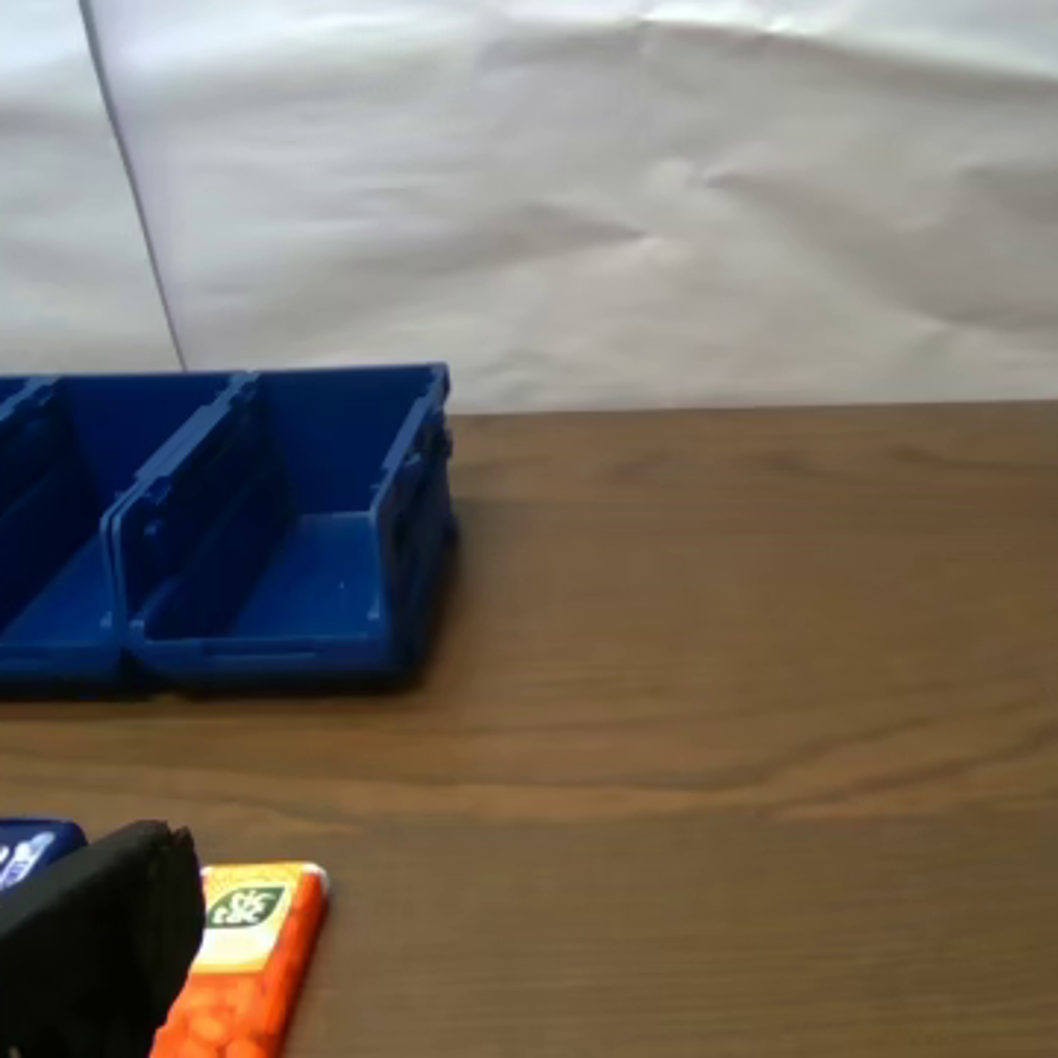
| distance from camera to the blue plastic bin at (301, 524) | 49.1 cm |
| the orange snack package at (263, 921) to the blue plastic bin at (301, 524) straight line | 25.6 cm |
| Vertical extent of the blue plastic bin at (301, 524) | 8.1 cm |
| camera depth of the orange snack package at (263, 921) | 27.3 cm |
